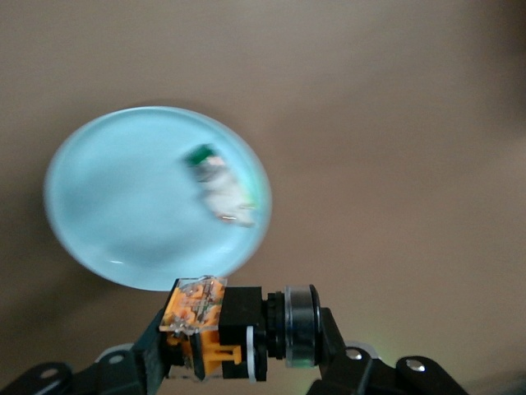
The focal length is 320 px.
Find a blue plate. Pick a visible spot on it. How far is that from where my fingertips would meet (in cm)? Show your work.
Where the fingertips would meet: pixel (245, 321), depth ≈ 16.4 cm
Blue plate: pixel (126, 210), depth ≈ 29.3 cm
Forward = object depth - fingertip depth = 29.3 - 16.4 = 12.9 cm
Right of the fingertips ≈ -11.8 cm
Down from the fingertips ≈ -5.4 cm
Distance = sqrt(forward^2 + right^2 + down^2) = sqrt(12.9^2 + (-11.8)^2 + (-5.4)^2) = 18.3 cm
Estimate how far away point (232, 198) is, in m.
0.270
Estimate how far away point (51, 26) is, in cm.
22.2
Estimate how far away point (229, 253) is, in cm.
32.8
